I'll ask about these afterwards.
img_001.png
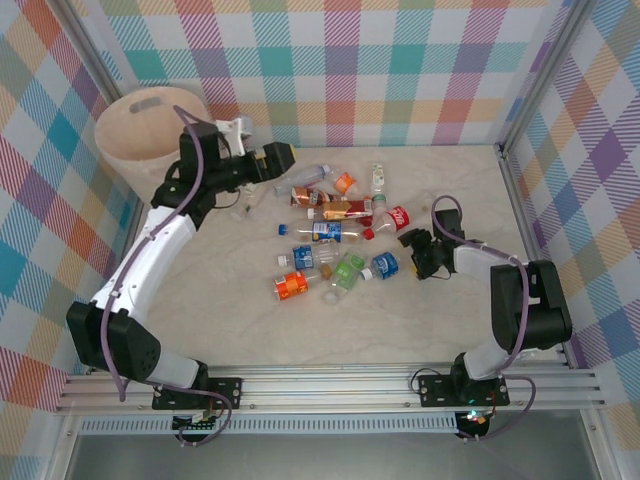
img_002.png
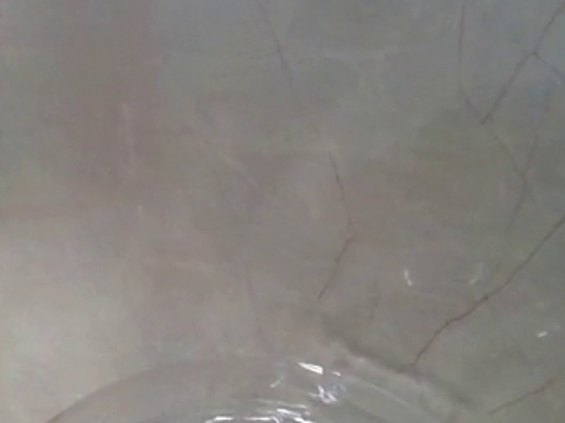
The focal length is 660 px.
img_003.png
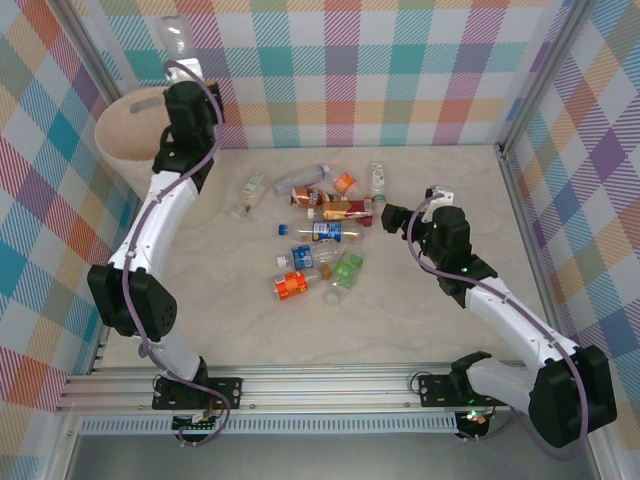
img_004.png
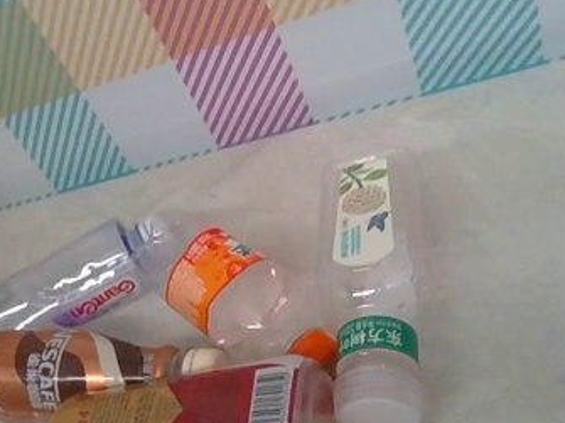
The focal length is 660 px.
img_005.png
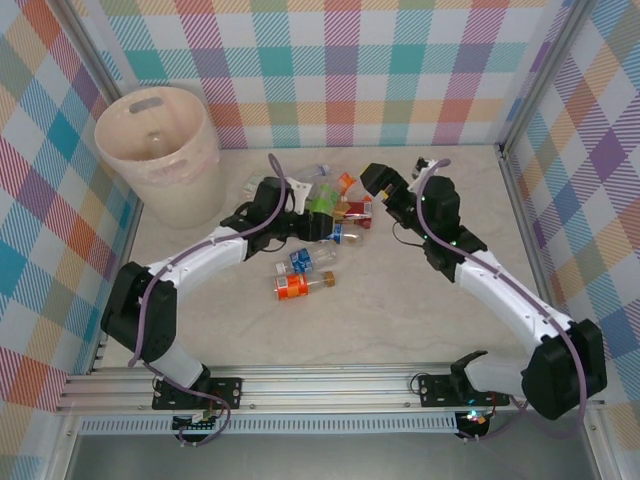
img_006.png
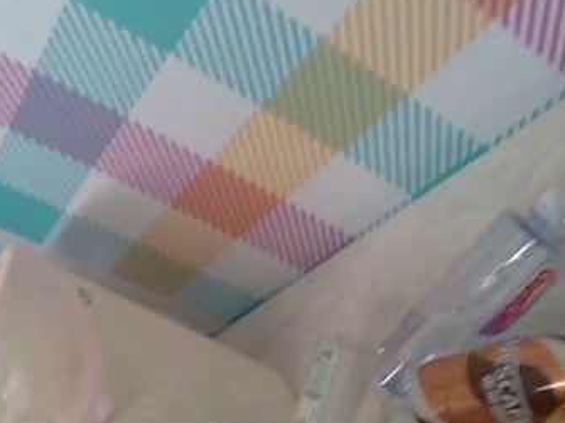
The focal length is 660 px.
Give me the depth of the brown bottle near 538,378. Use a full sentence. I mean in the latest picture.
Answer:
The distance between the lens and the brown bottle near 538,378 is 35.6 centimeters.
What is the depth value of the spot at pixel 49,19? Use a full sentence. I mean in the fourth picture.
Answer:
From the lens, the spot at pixel 49,19 is about 51.5 centimeters away.
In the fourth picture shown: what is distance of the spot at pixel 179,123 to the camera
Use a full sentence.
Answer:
The camera is separated from the spot at pixel 179,123 by 57.1 centimeters.
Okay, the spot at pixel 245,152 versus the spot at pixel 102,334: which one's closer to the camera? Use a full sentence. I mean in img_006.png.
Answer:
In the depth comparison of the spot at pixel 245,152 and the spot at pixel 102,334, the closer one is the spot at pixel 102,334.
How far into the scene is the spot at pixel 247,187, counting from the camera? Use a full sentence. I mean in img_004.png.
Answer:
From the lens, the spot at pixel 247,187 is about 51.0 centimeters away.
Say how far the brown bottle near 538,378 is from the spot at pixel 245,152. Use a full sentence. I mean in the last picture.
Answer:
The distance separating the brown bottle near 538,378 and the spot at pixel 245,152 is roughly 35.1 centimeters.
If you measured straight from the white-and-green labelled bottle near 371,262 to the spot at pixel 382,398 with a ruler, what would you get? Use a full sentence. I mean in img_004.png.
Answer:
The real-world distance between the white-and-green labelled bottle near 371,262 and the spot at pixel 382,398 is approximately 7.0 centimeters.
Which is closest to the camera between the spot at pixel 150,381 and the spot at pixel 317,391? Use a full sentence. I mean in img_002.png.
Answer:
Looking at the spot at pixel 150,381 and the spot at pixel 317,391, what sits nearer the lens is the spot at pixel 317,391.
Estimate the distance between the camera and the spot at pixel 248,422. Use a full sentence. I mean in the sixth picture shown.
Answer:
The depth of the spot at pixel 248,422 is 57.3 centimeters.
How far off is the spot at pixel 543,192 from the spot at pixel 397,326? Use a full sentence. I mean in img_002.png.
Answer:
Going straight from the spot at pixel 397,326 to the spot at pixel 543,192 covers 2.6 centimeters.
